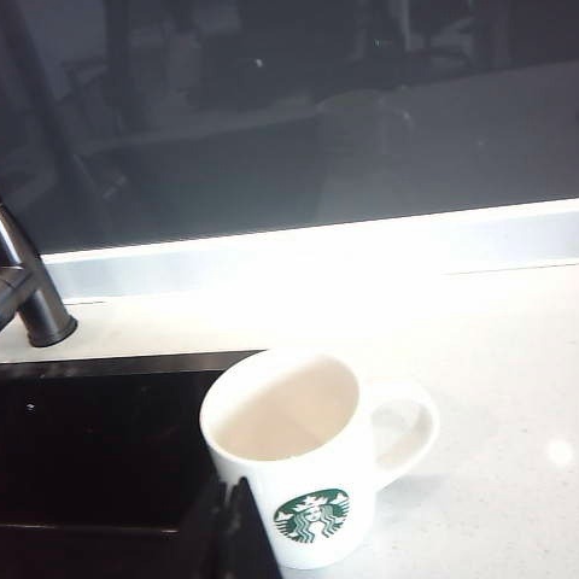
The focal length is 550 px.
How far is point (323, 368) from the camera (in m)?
0.310
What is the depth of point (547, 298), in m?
0.452
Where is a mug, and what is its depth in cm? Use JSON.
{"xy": [294, 463], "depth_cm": 24.9}
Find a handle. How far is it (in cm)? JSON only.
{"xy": [407, 434], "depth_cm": 34.4}
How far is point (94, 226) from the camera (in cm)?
57.2
